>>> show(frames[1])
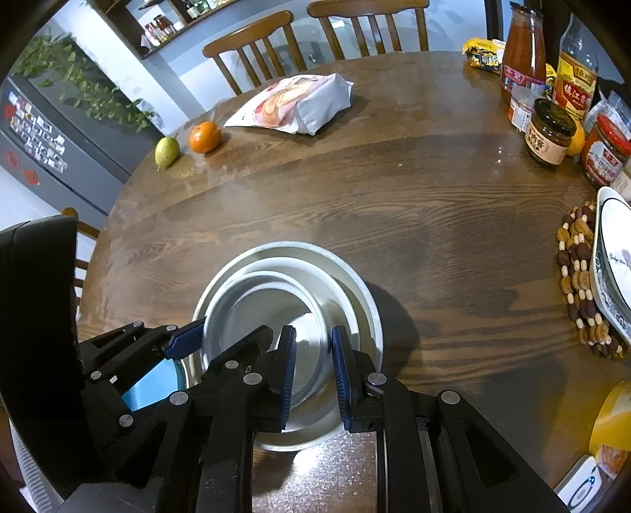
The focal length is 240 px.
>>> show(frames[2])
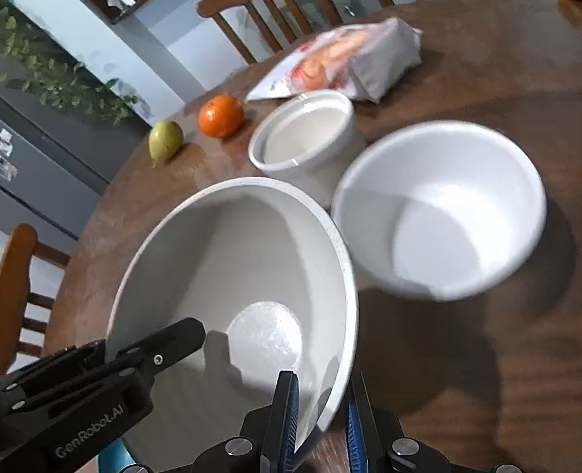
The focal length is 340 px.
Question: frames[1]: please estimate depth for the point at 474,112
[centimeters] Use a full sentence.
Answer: Seen from the camera, the point at 474,112 lies at a depth of 23.1 centimetres.

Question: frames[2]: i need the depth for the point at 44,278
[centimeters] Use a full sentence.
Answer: In camera coordinates, the point at 44,278 has a depth of 159.6 centimetres.

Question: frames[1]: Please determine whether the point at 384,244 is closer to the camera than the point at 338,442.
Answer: no

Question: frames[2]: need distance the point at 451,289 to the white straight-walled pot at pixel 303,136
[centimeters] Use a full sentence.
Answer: The Euclidean distance from the point at 451,289 to the white straight-walled pot at pixel 303,136 measures 18.6 centimetres.

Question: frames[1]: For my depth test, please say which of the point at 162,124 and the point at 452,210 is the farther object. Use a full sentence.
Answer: When the point at 162,124 and the point at 452,210 are compared by camera distance, the farther is the point at 162,124.

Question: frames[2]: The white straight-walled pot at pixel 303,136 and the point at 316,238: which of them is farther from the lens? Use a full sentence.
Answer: Comparing the white straight-walled pot at pixel 303,136 with the point at 316,238, the object at greater depth is the white straight-walled pot at pixel 303,136.

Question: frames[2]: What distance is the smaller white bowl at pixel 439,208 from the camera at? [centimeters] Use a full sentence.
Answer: In camera coordinates, the smaller white bowl at pixel 439,208 has a depth of 21.2 centimetres.

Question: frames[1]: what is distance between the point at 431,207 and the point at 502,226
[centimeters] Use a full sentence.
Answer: The point at 502,226 lies at a distance from the point at 431,207 of about 7.5 centimetres.

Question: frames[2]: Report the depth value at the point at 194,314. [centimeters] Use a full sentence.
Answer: From where the picture was taken, the point at 194,314 is about 18.8 centimetres away.

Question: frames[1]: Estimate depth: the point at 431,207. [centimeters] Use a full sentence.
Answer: Along the camera's viewing axis, the point at 431,207 is 20.6 centimetres out.

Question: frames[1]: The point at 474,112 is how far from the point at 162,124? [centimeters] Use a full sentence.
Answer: A string stretched from the point at 162,124 to the point at 474,112 would measure 156.7 centimetres.

